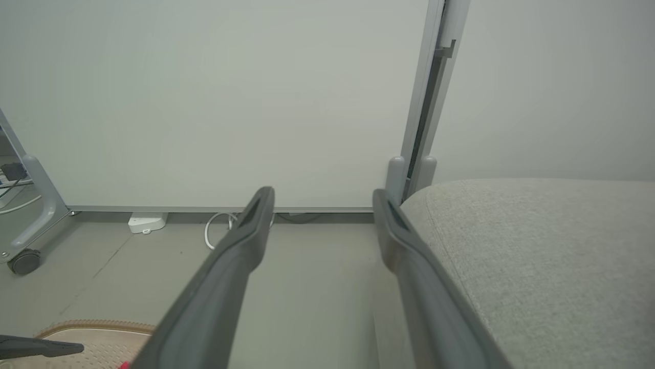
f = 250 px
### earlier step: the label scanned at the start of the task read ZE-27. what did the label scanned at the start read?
it read ZE-27.

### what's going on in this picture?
a dark gripper points toward a big white board on a wheeled frame, with a light grey padded piece on the right, a woven-looking beige item at the lower left and a white cable on the floor.

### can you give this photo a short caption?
a gripper's view of a wheeled white board and a grey upholstered surface.

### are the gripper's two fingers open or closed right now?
the two fingers are open, with a gap between them.

### Depth estimate for the seat at pixel 537,246, please. In cm, please.
22.3 cm

